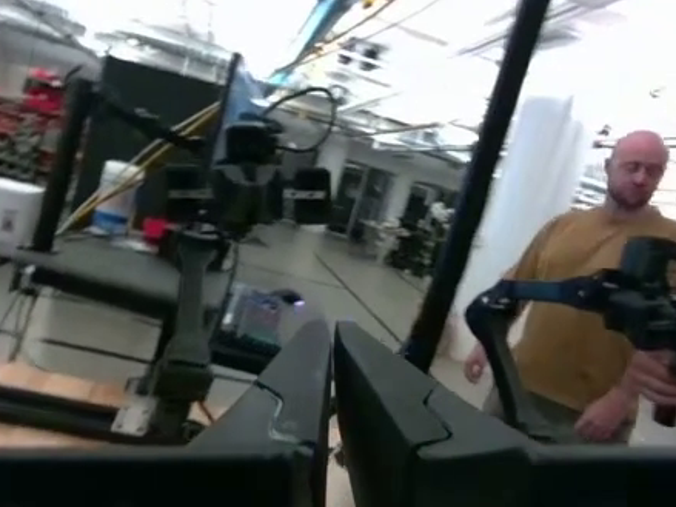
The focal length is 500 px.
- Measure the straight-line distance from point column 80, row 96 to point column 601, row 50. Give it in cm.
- 351.6 centimeters.
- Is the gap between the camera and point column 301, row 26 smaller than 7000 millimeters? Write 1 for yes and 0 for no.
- 1
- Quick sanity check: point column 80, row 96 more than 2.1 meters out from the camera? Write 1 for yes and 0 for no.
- 0
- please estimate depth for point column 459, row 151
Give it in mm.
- 4443 millimeters.
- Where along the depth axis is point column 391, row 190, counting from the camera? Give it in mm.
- 4434 millimeters.
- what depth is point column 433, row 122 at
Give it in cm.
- 437.5 centimeters.
